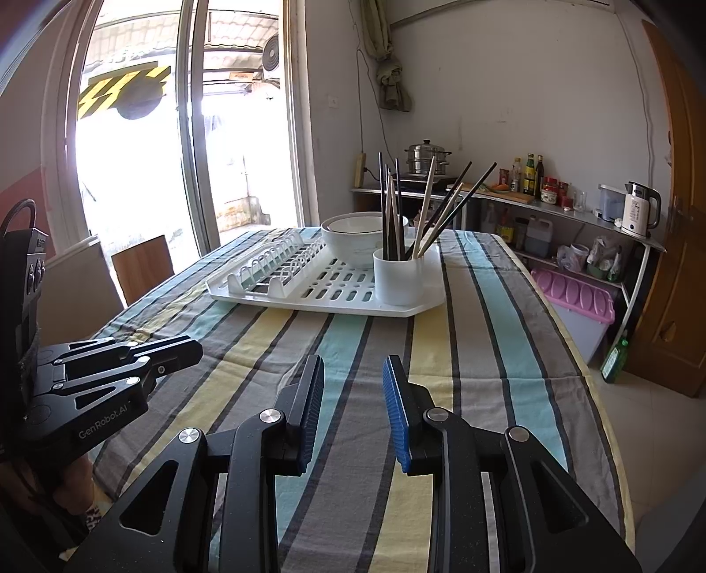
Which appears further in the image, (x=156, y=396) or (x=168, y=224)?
(x=168, y=224)

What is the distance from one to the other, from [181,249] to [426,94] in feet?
6.040

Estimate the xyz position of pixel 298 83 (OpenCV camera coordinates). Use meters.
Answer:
(-0.310, -1.249, 1.210)

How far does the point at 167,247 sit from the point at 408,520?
4.328ft

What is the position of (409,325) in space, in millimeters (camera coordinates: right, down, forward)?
(72, 37, 329)

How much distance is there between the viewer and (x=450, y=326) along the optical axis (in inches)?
12.67

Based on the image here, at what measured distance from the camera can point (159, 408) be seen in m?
0.214

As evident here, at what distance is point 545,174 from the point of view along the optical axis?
118.2 cm

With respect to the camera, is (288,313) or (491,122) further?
(491,122)

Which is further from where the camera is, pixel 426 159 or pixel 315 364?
pixel 426 159

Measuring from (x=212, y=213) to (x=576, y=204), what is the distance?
1.960 metres

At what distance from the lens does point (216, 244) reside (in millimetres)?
1276

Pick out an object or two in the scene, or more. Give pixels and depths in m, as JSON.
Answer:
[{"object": "pink bin", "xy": [578, 300], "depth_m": 0.988}, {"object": "white cup", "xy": [398, 276], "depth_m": 0.331}, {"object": "white drying rack", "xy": [309, 287], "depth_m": 0.423}]

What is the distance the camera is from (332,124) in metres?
1.394

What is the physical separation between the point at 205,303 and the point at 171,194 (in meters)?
1.048

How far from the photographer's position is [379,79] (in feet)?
4.766

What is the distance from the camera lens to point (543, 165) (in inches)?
45.94

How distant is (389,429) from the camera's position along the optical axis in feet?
0.669
